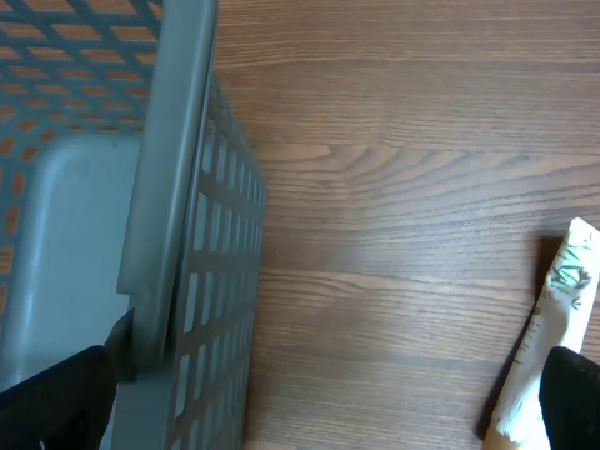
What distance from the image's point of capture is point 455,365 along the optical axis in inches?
13.90

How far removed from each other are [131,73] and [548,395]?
11.93 inches

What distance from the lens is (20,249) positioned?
38.6 cm

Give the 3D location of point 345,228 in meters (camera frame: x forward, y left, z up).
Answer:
(0.382, -0.043, -0.003)

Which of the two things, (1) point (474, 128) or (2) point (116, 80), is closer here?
(2) point (116, 80)

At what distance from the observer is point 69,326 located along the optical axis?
1.267ft

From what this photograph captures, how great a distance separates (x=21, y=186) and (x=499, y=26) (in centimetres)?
47.4

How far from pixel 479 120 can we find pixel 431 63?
0.073 meters

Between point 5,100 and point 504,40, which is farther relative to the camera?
point 504,40

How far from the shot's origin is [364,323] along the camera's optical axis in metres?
0.369

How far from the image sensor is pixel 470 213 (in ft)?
1.199

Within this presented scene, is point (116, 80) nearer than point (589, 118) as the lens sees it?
Yes

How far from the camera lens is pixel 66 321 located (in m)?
0.387

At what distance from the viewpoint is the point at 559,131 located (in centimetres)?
36.1

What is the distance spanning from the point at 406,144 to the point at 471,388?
9.01 inches

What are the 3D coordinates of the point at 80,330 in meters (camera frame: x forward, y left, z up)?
(0.384, 0.203, -0.098)

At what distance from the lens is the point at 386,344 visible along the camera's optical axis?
364 mm

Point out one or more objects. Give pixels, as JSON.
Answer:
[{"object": "gold cap", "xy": [501, 440]}, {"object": "grey mesh basket", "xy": [81, 214]}]
